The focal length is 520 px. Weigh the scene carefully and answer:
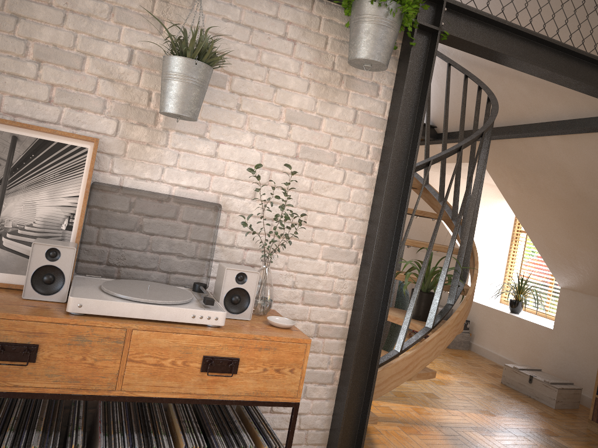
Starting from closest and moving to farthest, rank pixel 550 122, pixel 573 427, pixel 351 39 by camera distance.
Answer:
pixel 351 39, pixel 550 122, pixel 573 427

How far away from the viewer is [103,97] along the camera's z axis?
78.5 inches

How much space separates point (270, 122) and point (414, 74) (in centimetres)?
75

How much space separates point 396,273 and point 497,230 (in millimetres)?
4308

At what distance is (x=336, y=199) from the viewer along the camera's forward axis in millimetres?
2373

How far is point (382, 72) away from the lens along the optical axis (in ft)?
7.93

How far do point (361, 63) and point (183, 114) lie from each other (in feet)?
2.63

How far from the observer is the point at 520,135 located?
433 centimetres

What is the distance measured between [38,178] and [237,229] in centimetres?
79

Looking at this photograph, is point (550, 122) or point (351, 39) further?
point (550, 122)

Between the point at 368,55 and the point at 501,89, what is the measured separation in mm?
2547

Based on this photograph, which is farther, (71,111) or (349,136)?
(349,136)

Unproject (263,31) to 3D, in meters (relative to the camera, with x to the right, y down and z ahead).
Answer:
(-0.15, -0.72, 2.20)

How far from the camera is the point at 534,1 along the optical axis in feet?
11.2

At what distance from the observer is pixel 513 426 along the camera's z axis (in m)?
4.16

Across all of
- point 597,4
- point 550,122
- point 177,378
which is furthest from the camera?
point 550,122

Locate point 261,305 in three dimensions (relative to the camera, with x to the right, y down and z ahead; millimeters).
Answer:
(-150, 415, 2066)

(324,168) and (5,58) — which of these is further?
(324,168)

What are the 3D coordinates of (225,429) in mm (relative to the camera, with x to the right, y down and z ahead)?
(-272, 843, 1919)

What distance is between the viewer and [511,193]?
16.8 feet

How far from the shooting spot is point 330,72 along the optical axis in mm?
2322

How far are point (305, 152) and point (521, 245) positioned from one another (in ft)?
18.9

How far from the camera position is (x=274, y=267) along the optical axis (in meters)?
2.28
